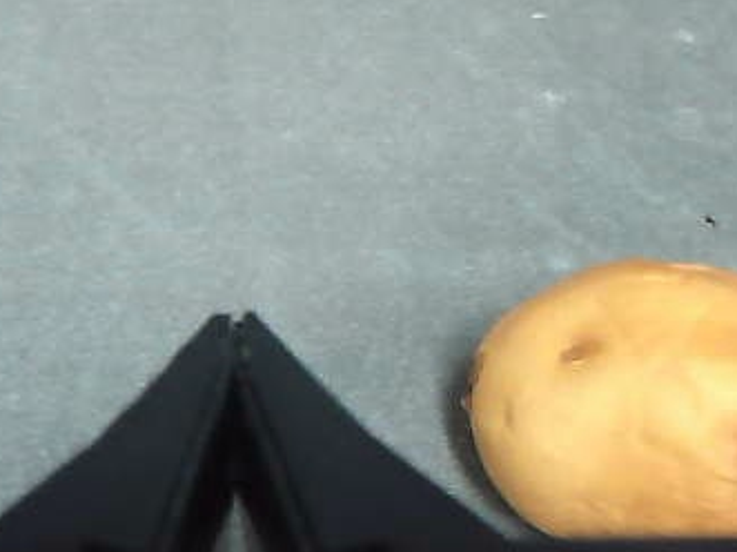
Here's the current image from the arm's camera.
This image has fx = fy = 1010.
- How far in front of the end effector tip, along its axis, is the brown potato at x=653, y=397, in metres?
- 0.05 metres
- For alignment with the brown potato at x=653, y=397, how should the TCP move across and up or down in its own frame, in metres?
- right by 0.08 metres / down by 0.04 metres
